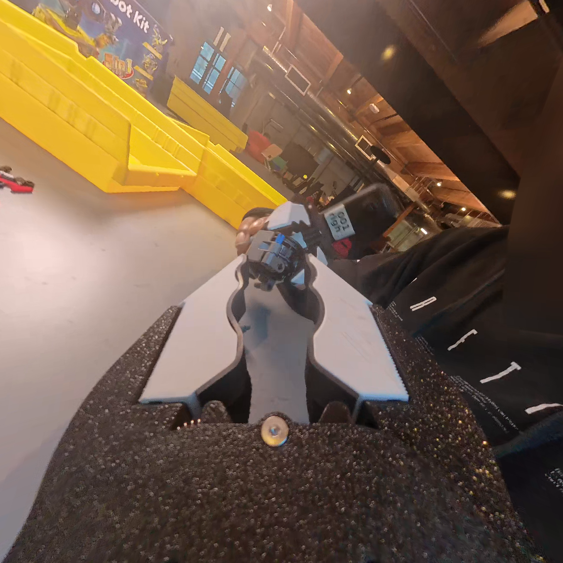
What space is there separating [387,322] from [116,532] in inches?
3.36

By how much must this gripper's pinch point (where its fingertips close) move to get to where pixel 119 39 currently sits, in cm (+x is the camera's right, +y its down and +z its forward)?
(-31.8, -46.0, 31.0)

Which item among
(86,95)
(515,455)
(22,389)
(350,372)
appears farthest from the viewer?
(86,95)

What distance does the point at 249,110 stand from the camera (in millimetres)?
4751

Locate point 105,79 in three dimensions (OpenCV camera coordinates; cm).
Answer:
(-32.4, -37.3, 43.5)

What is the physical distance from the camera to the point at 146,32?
48.4 cm

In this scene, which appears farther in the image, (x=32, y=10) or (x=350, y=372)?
(x=32, y=10)

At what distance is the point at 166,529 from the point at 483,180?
529.0 cm

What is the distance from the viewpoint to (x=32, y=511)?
82 mm

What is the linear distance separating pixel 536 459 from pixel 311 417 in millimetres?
167

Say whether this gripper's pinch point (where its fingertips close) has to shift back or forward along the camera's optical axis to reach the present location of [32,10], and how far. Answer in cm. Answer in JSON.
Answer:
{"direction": "forward", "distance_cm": 21.6}

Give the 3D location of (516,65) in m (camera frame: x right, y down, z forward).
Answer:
(2.745, -2.519, 2.758)

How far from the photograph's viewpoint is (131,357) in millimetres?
73

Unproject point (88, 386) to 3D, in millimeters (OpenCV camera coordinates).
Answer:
(-122, 66, 149)

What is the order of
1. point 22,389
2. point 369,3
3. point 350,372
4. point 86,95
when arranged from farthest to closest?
point 369,3 > point 86,95 > point 22,389 > point 350,372

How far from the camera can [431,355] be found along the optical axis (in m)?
0.250

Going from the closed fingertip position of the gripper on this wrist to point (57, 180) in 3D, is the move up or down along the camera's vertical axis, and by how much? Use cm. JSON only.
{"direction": "up", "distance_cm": 10.5}

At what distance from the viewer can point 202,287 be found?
0.105 meters

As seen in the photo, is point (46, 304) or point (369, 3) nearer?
point (46, 304)

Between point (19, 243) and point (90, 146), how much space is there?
0.171 meters

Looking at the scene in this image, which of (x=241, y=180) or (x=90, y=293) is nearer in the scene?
(x=90, y=293)

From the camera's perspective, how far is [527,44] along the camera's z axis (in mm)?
2523

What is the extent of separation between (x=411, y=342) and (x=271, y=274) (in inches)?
4.05

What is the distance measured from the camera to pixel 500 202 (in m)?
3.955

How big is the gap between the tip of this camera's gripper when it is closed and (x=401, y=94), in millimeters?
4548

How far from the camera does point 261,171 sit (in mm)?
2730

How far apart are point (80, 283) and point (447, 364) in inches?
13.56
